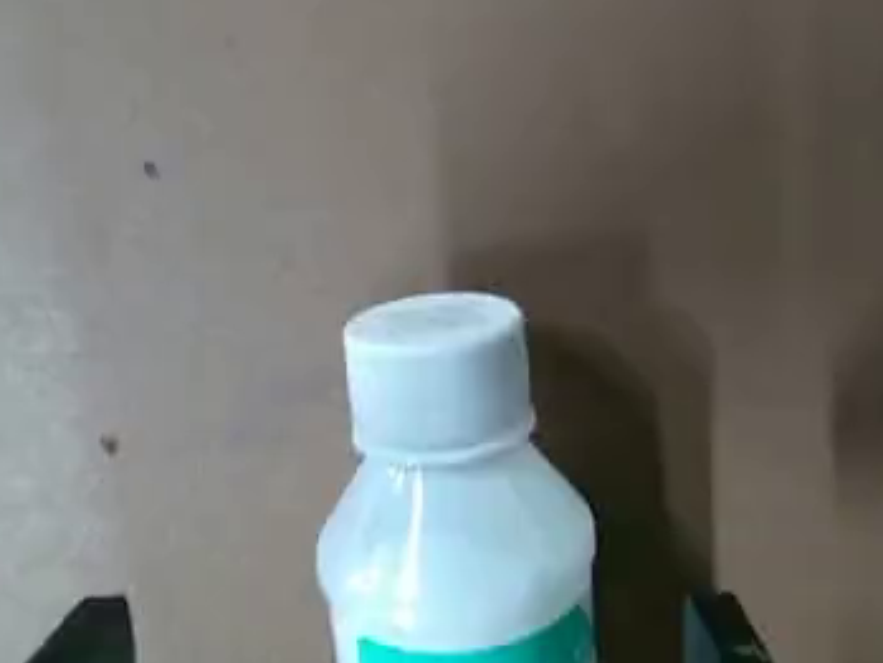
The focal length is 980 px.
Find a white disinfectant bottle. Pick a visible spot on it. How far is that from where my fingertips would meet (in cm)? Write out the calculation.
Where the fingertips would meet: at (417, 608), depth ≈ 15.6 cm
White disinfectant bottle: at (454, 552), depth ≈ 14.7 cm
Ahead = object depth - fingertip depth = 14.7 - 15.6 = -0.9 cm
Right of the fingertips ≈ 0.6 cm
Down from the fingertips ≈ -1.1 cm
Distance = √(ahead² + right² + down²) = √((-0.9)² + 0.6² + (-1.1)²) = 1.5 cm
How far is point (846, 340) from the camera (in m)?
0.169
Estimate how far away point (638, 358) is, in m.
0.174
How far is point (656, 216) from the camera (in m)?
0.167
